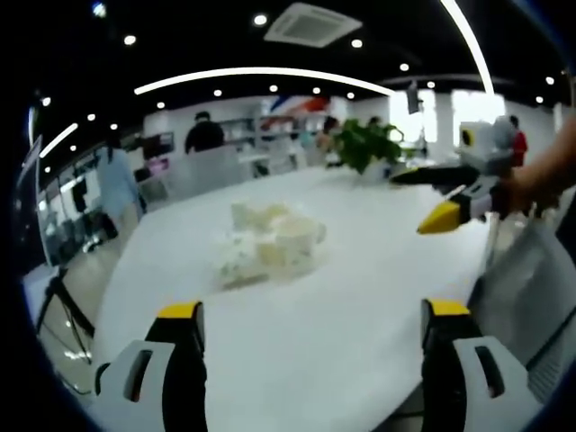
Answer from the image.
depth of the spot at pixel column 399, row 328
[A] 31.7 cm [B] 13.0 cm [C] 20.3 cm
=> [C]
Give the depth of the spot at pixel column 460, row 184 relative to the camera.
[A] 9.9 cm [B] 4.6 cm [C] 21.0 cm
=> [C]
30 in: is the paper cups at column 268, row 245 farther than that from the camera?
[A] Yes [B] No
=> [B]
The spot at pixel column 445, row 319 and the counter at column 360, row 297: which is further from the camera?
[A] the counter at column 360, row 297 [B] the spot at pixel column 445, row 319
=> [A]
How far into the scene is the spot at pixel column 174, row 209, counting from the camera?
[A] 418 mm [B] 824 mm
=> [B]
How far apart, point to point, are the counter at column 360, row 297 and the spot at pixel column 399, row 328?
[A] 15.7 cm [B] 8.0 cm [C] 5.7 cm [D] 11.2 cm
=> [B]
